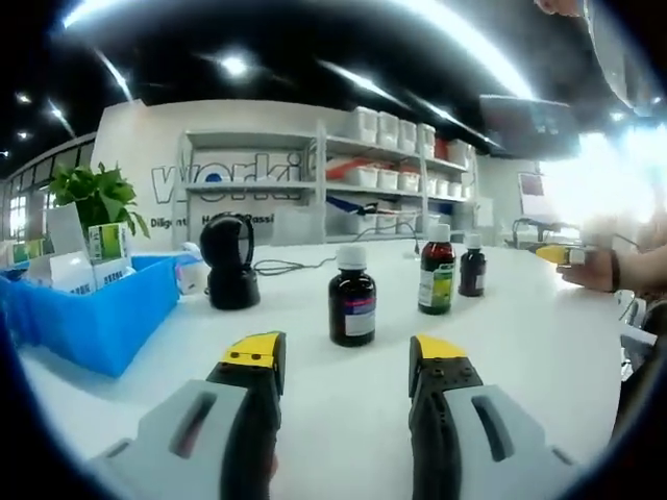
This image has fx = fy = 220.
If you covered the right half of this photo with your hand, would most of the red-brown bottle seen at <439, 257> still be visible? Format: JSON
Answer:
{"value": "no"}
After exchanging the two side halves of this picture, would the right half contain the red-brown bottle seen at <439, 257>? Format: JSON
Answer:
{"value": "no"}
